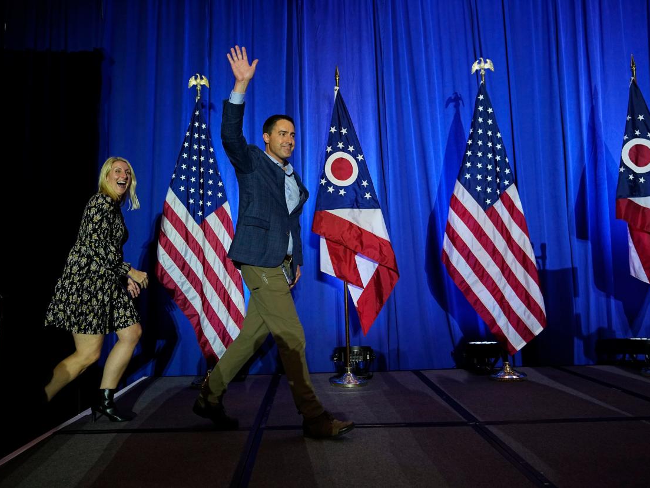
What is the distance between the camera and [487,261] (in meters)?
3.70

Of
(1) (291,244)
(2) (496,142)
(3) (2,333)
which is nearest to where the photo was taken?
(1) (291,244)

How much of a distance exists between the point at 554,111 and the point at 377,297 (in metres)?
2.56

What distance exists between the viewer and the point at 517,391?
323 centimetres

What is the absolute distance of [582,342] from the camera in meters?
4.30

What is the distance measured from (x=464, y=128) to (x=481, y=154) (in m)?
0.71

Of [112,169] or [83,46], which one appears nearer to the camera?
[112,169]

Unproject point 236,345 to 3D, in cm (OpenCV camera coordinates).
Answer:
(-45, 52, 241)

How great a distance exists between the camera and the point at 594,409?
272 centimetres

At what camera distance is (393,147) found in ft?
14.5

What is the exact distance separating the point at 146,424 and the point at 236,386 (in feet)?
3.56

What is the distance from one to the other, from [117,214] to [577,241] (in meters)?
3.93

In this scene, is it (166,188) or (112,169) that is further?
(166,188)

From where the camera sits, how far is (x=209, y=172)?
3.93 metres

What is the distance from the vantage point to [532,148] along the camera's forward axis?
14.6 ft

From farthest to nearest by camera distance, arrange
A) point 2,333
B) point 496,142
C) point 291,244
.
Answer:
point 496,142
point 2,333
point 291,244

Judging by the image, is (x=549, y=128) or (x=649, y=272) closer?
(x=649, y=272)

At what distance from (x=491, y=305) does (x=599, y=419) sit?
1250 mm

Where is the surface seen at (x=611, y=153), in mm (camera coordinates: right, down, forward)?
(2724, -860, 4498)

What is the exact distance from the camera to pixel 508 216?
3773mm

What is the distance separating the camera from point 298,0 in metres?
4.59

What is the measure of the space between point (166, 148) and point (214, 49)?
1062 mm

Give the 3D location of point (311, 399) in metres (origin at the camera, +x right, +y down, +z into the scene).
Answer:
(-0.06, 0.73, 2.20)
